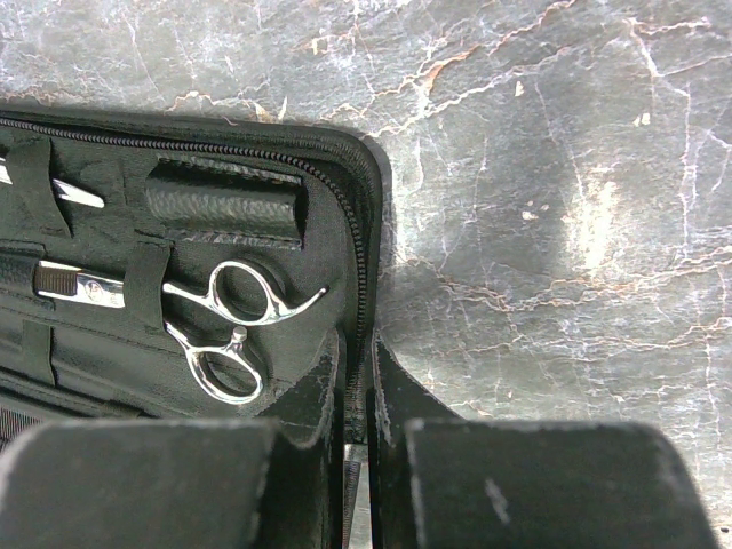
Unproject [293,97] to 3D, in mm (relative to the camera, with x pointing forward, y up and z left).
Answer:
(134, 54, 21)

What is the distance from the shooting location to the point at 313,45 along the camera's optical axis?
12.7 centimetres

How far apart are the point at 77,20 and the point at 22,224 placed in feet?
0.273

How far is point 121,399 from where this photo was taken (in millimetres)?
199

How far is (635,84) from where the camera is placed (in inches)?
4.15

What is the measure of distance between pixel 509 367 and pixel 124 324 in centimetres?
14.8

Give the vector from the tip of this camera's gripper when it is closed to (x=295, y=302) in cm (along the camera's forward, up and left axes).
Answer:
(0.2, 1.2, 2.1)

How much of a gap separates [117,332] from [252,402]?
65mm

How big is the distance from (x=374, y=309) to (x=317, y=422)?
72 mm

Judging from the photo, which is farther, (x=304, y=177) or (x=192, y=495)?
(x=304, y=177)

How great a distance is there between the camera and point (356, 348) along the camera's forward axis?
0.473 feet

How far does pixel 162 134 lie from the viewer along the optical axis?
14.5 centimetres

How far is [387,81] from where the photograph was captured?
124mm

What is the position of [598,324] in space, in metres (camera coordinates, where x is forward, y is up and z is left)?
(0.127, -0.014, -0.067)

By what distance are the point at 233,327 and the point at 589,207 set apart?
0.120 m

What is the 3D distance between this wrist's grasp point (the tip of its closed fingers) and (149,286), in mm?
78

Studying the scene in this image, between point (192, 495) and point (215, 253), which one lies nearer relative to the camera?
point (192, 495)

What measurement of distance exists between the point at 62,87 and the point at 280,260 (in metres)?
0.105

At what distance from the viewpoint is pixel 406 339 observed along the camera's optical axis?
0.488 ft

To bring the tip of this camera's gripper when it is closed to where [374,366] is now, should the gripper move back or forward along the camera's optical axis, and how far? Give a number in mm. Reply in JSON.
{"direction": "back", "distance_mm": 41}

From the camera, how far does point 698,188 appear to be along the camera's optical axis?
108mm

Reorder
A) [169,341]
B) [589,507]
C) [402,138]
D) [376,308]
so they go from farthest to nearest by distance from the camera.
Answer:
[169,341] → [376,308] → [402,138] → [589,507]

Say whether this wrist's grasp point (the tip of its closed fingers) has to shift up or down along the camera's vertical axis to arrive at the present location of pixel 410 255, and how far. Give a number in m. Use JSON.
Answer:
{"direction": "up", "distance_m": 0.027}

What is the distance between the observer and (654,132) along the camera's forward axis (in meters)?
0.107

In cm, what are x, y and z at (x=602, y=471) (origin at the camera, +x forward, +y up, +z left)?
(3.2, -1.4, -1.7)

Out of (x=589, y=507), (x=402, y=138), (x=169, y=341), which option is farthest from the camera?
(x=169, y=341)

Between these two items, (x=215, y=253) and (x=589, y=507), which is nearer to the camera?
(x=589, y=507)
